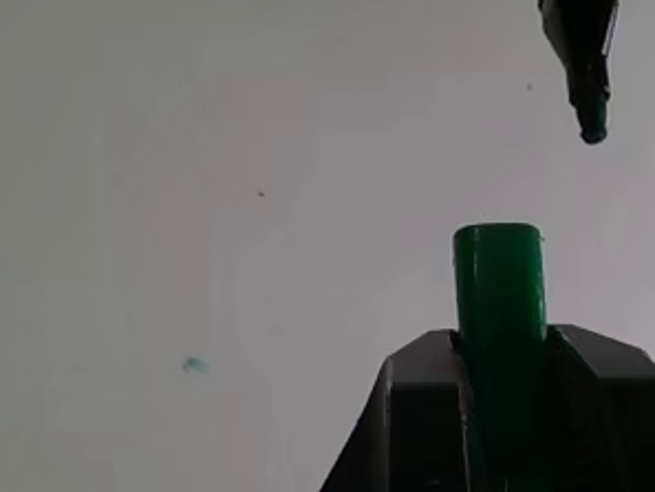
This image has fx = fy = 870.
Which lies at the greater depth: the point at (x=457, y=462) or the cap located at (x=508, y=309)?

the cap located at (x=508, y=309)

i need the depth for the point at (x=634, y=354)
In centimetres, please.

8.6 cm

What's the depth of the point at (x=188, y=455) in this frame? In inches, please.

7.6 in

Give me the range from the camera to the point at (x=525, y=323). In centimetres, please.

9.5 cm

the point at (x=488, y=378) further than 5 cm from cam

yes

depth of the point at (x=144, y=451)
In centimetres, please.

19.0 cm

